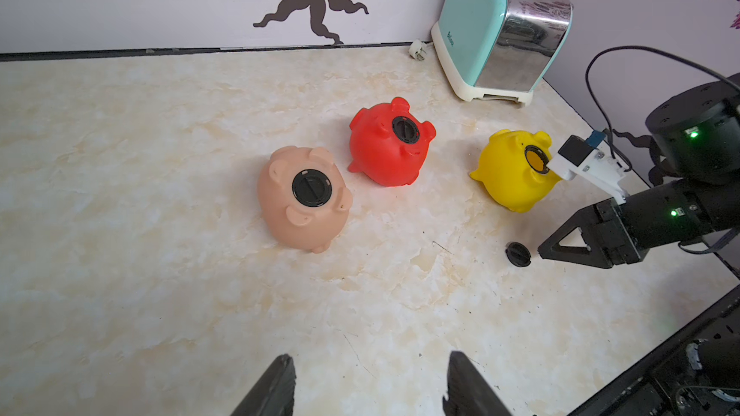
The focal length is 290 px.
Q1. Robot self-check: advance 57 cm in gripper direction; still short of the red piggy bank located at x=376, y=157?
A) No B) Yes
A1. A)

Q2. What is the depth value of the yellow piggy bank located at x=505, y=174?
A) 43.6 cm B) 81.7 cm C) 23.3 cm D) 153.0 cm
A2. A)

Q3. Need the left-right offset of the red piggy bank located at x=376, y=157 wrt the fingertips.
A3. right 1.1 cm

Q4. How far in the gripper's pointing direction does the peach-pink piggy bank located at x=282, y=215 lie beyond the fingertips?
A) 2.0 cm B) 4.3 cm C) 20.6 cm D) 9.4 cm
A4. C)

Q5. Right or left: which way to slide the gripper toward the peach-pink piggy bank located at x=282, y=215?
A) right B) left
A5. B)

